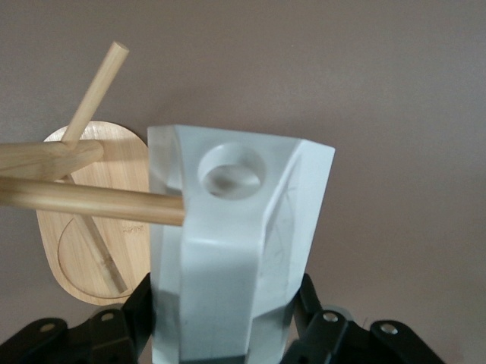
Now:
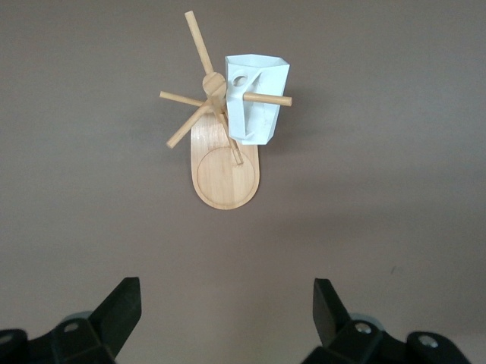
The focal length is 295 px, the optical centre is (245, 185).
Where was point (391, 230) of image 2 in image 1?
[360, 276]
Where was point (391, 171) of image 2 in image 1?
[357, 201]
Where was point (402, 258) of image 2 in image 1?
[373, 306]
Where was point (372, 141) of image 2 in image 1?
[332, 163]
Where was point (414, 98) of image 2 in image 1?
[381, 99]
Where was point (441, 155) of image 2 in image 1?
[412, 172]
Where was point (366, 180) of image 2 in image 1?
[327, 219]
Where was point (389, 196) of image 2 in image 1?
[356, 233]
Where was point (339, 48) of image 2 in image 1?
[277, 24]
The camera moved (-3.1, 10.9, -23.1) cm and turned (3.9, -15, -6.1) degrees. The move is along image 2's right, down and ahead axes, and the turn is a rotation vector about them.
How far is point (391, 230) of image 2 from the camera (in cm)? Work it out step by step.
In image 1: (360, 276)
Lens distortion: small
Without the rotation = (360, 276) rotated by (-3.9, 15, 6.1) degrees = (452, 333)
Parallax in y = 333 - 230 = 103 px
Pixels from centre = 333 - 185 = 148 px
Depth = (focal length * move down - pixels from centre * move ahead) / parallax = (295 * 10.9 - 148 * (-23.1)) / 103 = (3215.5 - (-3418.8)) / 103 = 6634.3 / 103 = 64.4 cm
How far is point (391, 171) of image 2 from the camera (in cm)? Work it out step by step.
In image 1: (357, 201)
Lens distortion: small
Without the rotation = (357, 201) rotated by (-3.9, 15, 6.1) degrees = (455, 244)
Parallax in y = 244 - 171 = 73 px
Pixels from centre = 244 - 185 = 59 px
Depth = (focal length * move down - pixels from centre * move ahead) / parallax = (295 * 10.9 - 59 * (-23.1)) / 73 = (3215.5 - (-1362.9)) / 73 = 4578.4 / 73 = 62.7 cm
